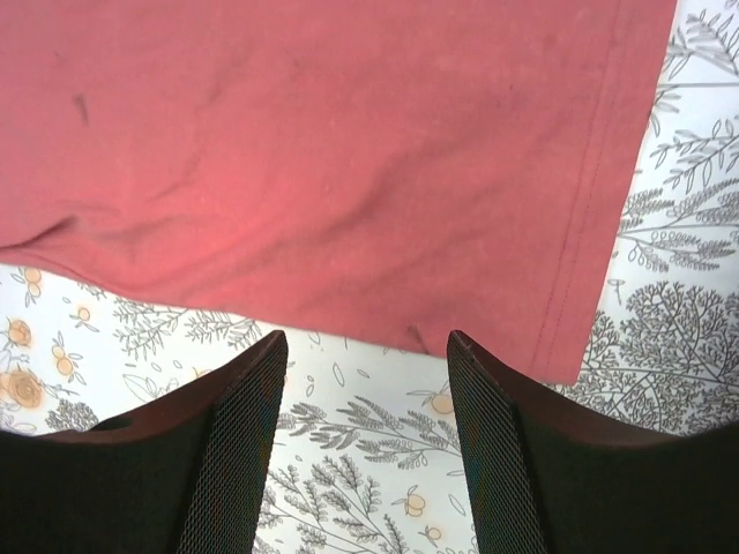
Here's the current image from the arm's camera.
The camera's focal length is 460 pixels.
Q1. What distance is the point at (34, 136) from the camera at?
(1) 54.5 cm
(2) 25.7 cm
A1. 2

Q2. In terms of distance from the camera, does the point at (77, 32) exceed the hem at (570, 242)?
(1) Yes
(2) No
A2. 1

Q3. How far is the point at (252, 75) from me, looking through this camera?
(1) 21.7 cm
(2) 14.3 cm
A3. 1

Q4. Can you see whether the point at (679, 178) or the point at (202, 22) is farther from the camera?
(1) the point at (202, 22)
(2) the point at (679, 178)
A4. 1

